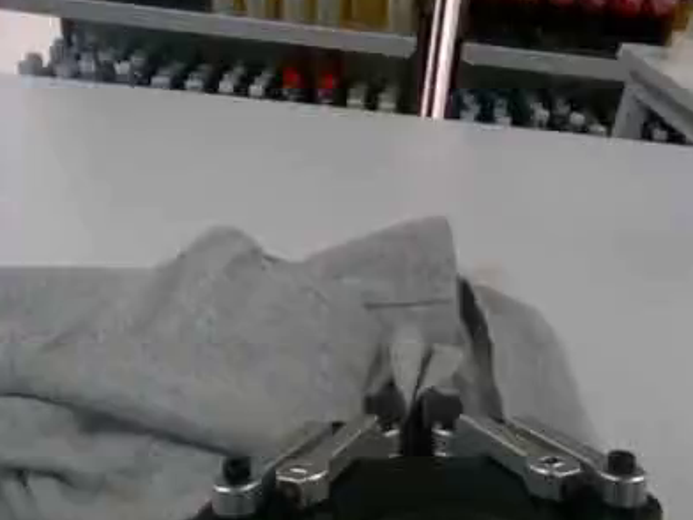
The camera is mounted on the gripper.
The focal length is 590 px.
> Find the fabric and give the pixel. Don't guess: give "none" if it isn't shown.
x=179, y=336
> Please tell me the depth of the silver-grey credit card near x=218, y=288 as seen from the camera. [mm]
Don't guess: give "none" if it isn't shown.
none
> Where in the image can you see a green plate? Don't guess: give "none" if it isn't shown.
none
